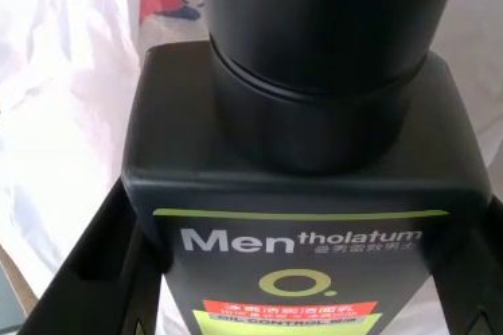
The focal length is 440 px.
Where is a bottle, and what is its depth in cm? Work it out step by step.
Location: (307, 182)
Edge pixels: (127, 140), (467, 117)
Apparent span = √((467 - 127)² + (140 - 117)²) = 341 px
True span ≈ 6.6 cm
Depth = focal length × true span / apparent span = 440 × 6.6 / 341 = 8.5 cm
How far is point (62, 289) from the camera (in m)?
0.077
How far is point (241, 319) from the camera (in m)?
0.127
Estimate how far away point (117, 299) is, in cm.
7.6
